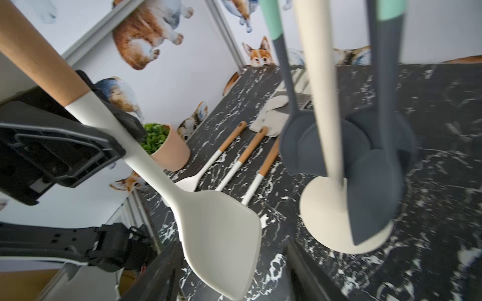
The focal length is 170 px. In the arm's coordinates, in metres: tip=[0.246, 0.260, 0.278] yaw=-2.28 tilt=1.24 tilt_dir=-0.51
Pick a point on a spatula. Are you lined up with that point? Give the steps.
Spatula: pixel (218, 225)
Going straight down, the gripper lands at: (316, 290)
Gap right in the picture: about -0.052 m
Gap up in the picture: about 0.039 m
Picture right, in the arm's axes = (cos(yaw), sin(yaw)) = (cos(-2.28), sin(-2.28)) = (-0.651, -0.759)
Picture up, in the arm's axes = (-sin(yaw), cos(yaw)) = (0.759, -0.651)
Move = gap right * picture right + gap up * picture up = -0.052 * (-0.651, -0.759) + 0.039 * (0.759, -0.651) = (0.063, 0.014) m
Goal = tip + move = (0.246, 0.260) + (0.063, 0.014) = (0.309, 0.274) m
Distance to move = sqrt(0.063^2 + 0.014^2) = 0.065 m
Lined up (within 0.02 m)? 0.065 >= 0.02, so no
